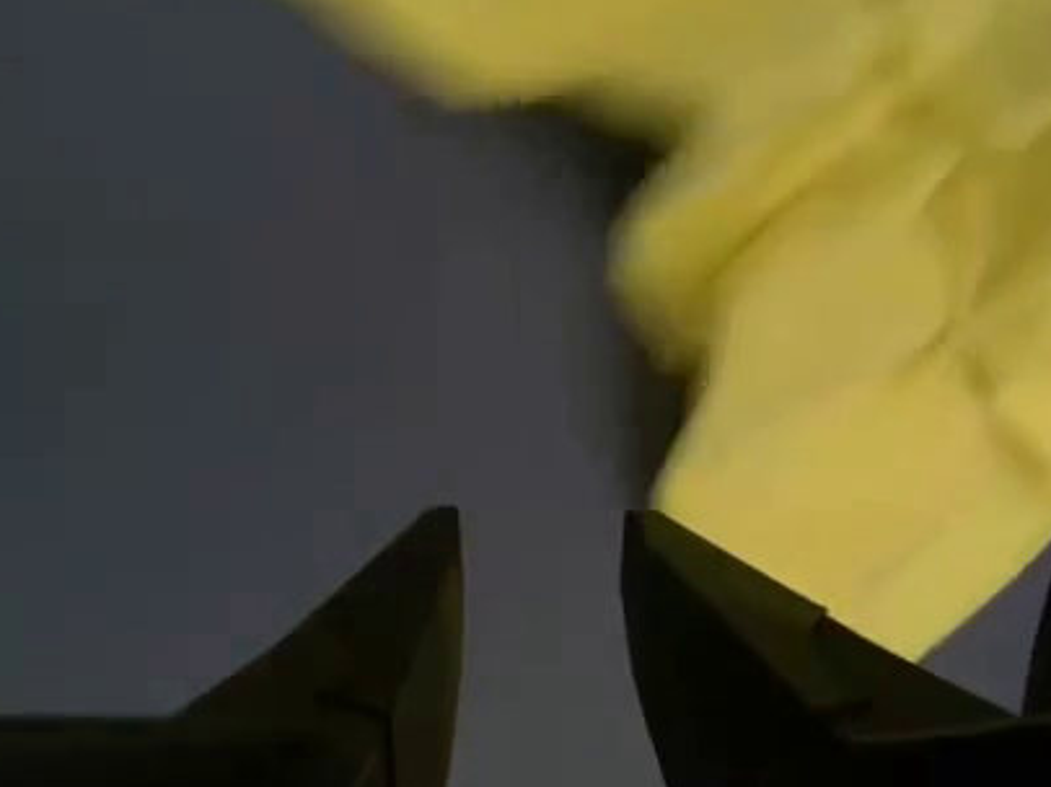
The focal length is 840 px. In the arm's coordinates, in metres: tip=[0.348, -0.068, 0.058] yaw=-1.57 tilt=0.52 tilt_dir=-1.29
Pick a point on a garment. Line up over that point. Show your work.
Garment: pixel (912, 94)
Going straight down, the gripper lands at: (384, 444)
Offset right in the picture ≈ 0.123 m
Offset up in the picture ≈ 0.071 m
Picture right, in the arm's axes = (cos(yaw), sin(yaw)) = (cos(-1.57), sin(-1.57)) = (0.001, -1.000)
Picture up, in the arm's axes = (-sin(yaw), cos(yaw)) = (1.000, 0.001)
Move = offset right · picture right + offset up · picture up = 0.123 · (0.001, -1.000) + 0.071 · (1.000, 0.001) = (0.071, -0.123) m
Goal = tip + move = (0.348, -0.068) + (0.071, -0.123) = (0.419, -0.191) m
Distance to move = √(0.071² + (-0.123)²) = 0.142 m
Already lined up (within 0.02 m)? 0.142 ≥ 0.02, so no
